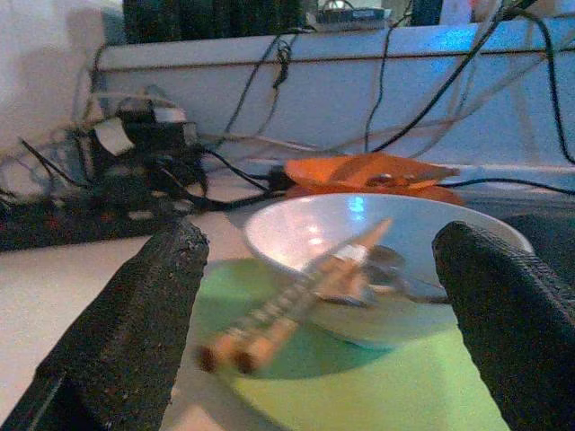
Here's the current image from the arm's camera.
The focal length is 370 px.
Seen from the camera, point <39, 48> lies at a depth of 57.4 cm.
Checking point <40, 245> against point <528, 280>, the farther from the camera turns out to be point <40, 245>.
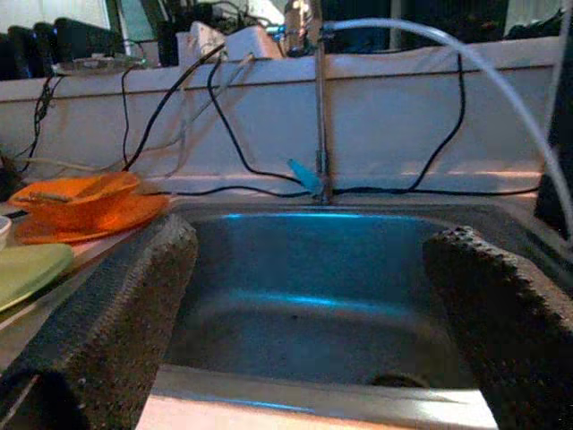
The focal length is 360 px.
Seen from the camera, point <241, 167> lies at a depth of 65.6 cm.
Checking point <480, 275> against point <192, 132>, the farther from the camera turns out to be point <192, 132>.
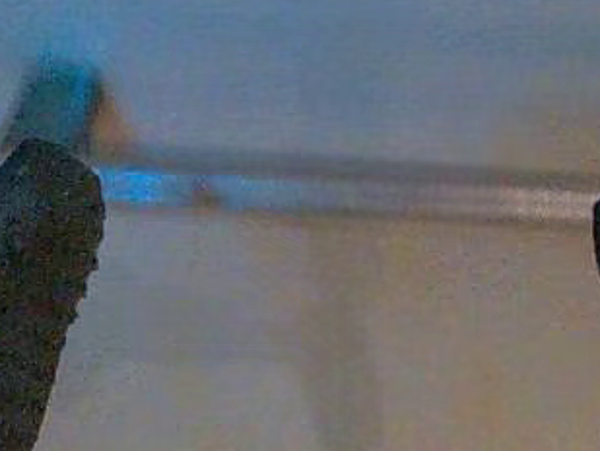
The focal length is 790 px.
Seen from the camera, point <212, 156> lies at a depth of 17.2 cm.
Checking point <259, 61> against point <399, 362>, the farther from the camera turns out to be point <399, 362>.
